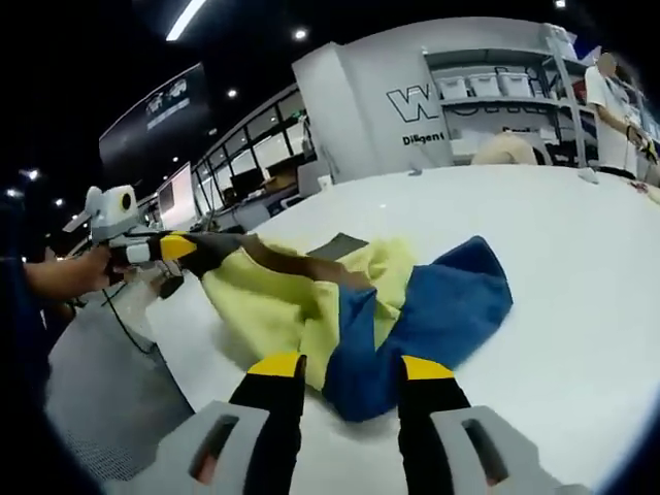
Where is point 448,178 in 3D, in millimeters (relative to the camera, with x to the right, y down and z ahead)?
(391, -296, 706)

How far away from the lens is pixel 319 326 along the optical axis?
155mm

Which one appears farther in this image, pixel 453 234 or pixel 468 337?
pixel 453 234

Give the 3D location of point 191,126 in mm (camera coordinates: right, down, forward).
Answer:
(-3062, -2667, 2977)

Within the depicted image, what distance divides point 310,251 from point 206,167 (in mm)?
6466

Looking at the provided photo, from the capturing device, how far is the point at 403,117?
7.266 feet

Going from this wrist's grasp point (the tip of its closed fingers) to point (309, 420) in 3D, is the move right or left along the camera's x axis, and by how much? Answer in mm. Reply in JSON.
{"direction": "left", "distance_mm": 37}

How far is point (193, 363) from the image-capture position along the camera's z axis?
0.717 ft

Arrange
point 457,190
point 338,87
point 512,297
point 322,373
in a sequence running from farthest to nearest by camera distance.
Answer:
point 338,87
point 457,190
point 512,297
point 322,373

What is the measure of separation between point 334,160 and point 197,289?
8.552 ft

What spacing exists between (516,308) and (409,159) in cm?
274.5

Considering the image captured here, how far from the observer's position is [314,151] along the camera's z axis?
253.0cm

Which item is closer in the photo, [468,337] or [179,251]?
[468,337]

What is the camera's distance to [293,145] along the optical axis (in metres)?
3.600

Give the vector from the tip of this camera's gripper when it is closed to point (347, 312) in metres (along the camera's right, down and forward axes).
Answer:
(-0.008, -0.017, 0.022)

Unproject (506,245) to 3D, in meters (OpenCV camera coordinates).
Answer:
(0.241, -0.018, 0.254)

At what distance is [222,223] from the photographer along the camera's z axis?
2.723 metres

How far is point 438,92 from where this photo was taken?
4.876 feet

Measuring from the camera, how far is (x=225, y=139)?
13.798 feet

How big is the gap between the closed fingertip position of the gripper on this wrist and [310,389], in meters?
0.078

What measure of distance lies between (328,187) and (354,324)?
103.2 centimetres

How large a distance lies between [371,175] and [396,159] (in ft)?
1.369

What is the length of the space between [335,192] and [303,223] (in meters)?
0.427

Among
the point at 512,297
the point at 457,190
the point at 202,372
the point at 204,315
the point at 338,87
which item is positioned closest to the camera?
the point at 512,297

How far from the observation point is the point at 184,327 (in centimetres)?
30.6

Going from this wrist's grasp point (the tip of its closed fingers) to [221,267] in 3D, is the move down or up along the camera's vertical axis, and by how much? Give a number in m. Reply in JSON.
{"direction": "up", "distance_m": 0.045}

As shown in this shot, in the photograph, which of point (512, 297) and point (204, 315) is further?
point (204, 315)
